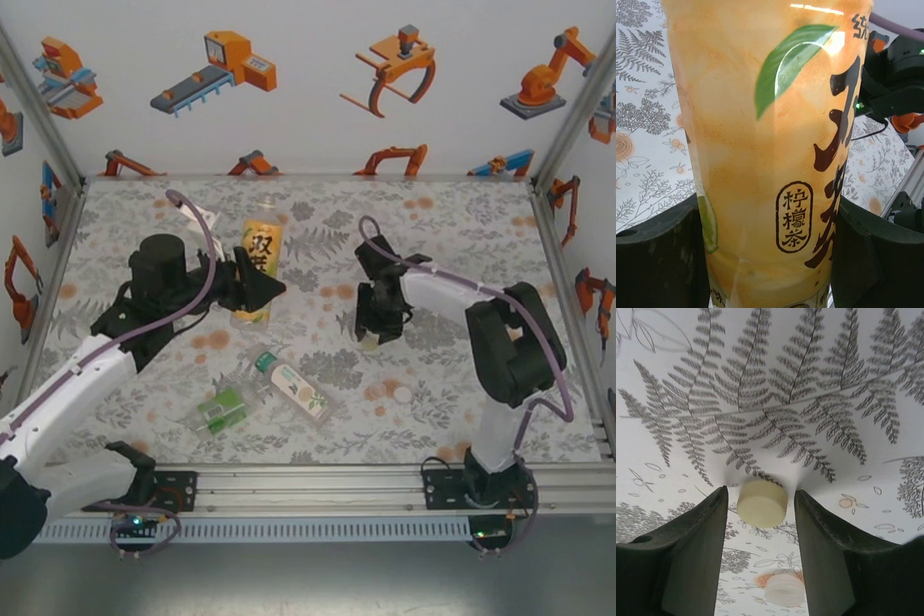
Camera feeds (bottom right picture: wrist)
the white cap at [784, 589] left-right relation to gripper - Right
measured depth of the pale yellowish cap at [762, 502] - 6 inches
